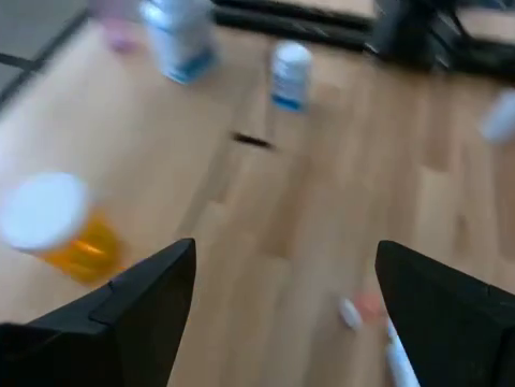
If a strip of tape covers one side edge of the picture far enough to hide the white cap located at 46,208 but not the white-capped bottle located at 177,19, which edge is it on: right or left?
Left.

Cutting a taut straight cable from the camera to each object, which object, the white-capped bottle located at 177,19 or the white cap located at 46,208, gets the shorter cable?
The white cap.

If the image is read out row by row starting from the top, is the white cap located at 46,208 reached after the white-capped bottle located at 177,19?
Yes.

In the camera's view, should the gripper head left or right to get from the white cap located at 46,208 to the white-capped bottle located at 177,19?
Right.

